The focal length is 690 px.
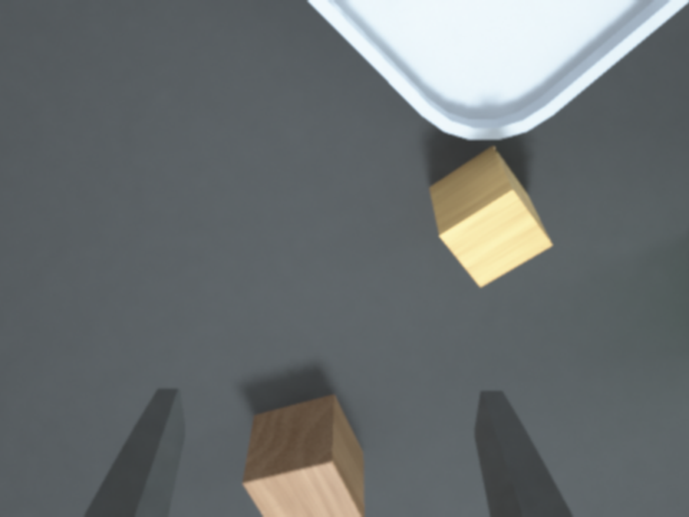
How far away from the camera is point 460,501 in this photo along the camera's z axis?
1.124 feet

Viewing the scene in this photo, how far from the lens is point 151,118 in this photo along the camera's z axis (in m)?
0.240

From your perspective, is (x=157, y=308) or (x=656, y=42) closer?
(x=656, y=42)

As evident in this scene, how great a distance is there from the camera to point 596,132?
0.791ft

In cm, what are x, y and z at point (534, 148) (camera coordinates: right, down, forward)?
(6.7, -3.9, 24.4)

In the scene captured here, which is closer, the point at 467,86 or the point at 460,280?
the point at 467,86

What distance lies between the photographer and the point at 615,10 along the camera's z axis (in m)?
0.217

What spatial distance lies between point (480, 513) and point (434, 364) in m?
0.101

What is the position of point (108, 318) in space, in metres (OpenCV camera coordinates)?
(-0.099, 0.025, 0.286)

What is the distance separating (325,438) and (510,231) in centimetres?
12.1

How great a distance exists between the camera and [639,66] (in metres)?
0.229

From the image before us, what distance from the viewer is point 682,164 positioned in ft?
0.810

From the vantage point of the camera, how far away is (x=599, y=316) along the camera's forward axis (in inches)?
11.11

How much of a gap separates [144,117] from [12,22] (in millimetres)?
50

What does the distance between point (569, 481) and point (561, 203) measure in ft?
0.502

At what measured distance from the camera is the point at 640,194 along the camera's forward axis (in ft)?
0.831

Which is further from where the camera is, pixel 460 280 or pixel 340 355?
pixel 340 355
